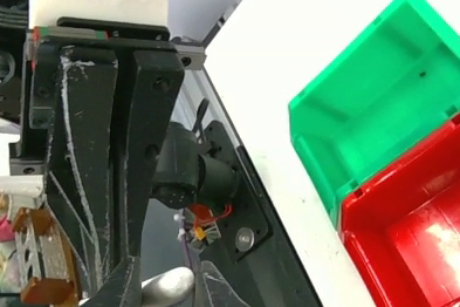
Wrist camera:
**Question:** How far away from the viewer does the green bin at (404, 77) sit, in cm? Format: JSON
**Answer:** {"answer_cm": 44.2}

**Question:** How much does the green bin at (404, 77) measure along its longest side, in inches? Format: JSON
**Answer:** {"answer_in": 6.8}

